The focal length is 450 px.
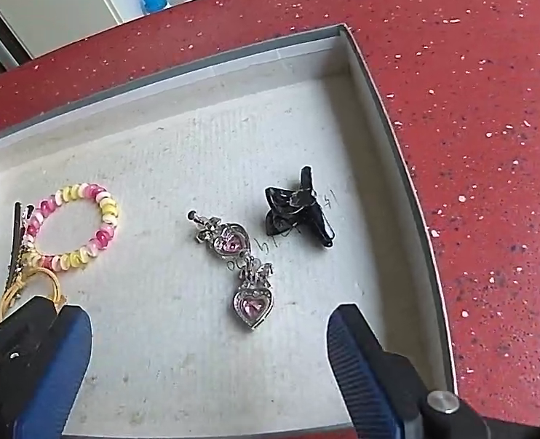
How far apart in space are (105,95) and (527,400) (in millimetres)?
292

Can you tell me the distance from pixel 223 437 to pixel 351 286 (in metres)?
0.087

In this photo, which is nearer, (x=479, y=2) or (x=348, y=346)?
(x=348, y=346)

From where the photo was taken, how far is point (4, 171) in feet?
1.022

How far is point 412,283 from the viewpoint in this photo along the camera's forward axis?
7.22 inches

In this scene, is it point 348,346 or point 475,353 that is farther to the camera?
point 475,353

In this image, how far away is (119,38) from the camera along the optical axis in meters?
0.378

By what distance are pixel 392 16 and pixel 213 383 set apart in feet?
0.879

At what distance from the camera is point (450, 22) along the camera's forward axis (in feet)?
0.902

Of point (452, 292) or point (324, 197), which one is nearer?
point (452, 292)

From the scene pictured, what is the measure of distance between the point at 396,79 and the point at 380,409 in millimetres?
223

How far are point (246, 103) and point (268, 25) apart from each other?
0.092m

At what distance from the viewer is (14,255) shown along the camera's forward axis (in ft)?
0.779

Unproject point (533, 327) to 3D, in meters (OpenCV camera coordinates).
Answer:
(0.115, 0.047, 0.166)

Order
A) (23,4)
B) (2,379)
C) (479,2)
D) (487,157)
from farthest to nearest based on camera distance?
(23,4)
(479,2)
(487,157)
(2,379)

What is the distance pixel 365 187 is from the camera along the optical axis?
21.9 cm

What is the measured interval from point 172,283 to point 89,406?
0.247ft

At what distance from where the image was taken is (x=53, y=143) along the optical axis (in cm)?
29.6

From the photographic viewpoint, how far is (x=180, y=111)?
0.285 meters

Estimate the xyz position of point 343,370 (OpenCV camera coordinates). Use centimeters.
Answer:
(1.9, 3.7, 10.6)

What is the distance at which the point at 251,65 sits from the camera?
262mm

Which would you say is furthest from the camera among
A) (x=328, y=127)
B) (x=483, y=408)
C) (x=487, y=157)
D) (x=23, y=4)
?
(x=23, y=4)

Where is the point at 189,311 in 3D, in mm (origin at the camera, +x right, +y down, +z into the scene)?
(-38, 44, 208)
